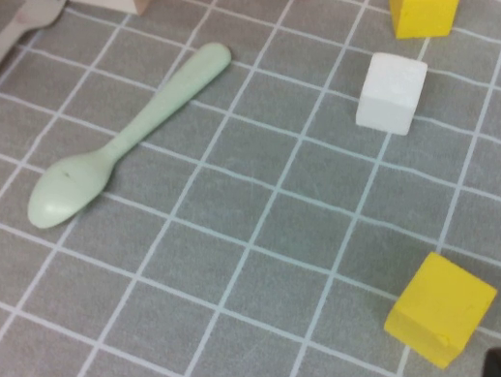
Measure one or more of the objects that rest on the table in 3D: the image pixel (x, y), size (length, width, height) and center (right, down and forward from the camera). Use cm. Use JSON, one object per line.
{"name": "yellow block", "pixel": [438, 312], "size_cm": [3.7, 3.4, 3.5], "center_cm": [8.8, 6.0, 27.2]}
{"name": "green spoon", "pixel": [71, 183], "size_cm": [15.4, 2.7, 1.7], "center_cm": [-6.3, -3.3, 34.9]}
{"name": "white block", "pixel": [390, 96], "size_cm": [3.5, 3.2, 2.8], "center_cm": [8.2, -5.3, 34.4]}

